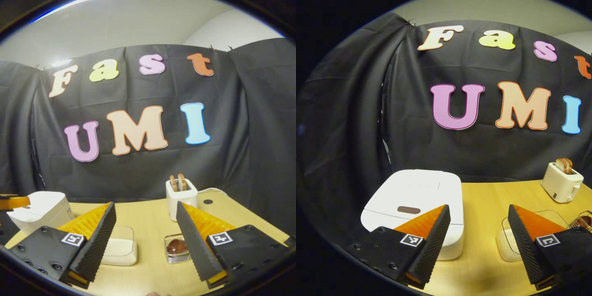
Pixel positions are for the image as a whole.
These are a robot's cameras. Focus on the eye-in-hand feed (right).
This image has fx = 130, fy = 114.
Query: Distance from camera: which is greater, the rice cooker seen at [415, 205] or the white toaster seen at [562, 185]?
Result: It's the white toaster.
Query: From this vantage point, how far off is the worktop seen at [485, 198]?
Result: It's about 52.6 cm away.
Query: How far away from the viewer does pixel [576, 110] sit?
Result: Looks like 44.9 cm.
Query: depth from camera for pixel [524, 115]
Result: It's about 57.7 cm away.
Query: From the camera's point of view, is pixel [388, 143] more than 50 cm away?
Result: Yes
Query: Depth reading at pixel [551, 145]?
Result: Pixel [551, 145] sits about 58.4 cm away.
Query: Tell me how far into the scene pixel [404, 148] sits, measured from the camera.
Result: I'd estimate 73.2 cm.
Query: How far away from the viewer does pixel [489, 94] sit?
Result: Approximately 58.7 cm.
